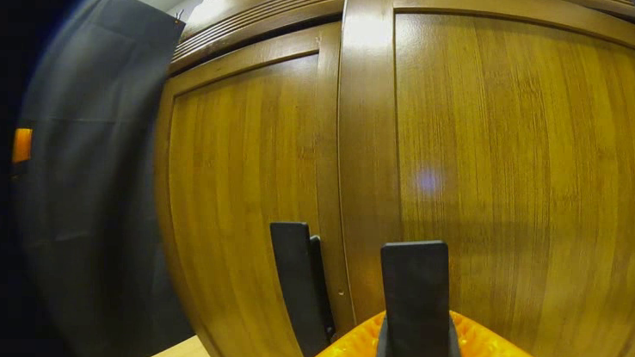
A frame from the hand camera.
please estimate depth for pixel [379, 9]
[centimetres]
17.1 centimetres
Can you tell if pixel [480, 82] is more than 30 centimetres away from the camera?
no
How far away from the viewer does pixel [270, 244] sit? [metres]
0.249 metres
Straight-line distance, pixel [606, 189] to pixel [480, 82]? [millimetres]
140 millimetres
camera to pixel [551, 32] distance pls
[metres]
0.131 metres
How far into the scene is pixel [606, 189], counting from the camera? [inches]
4.8 inches
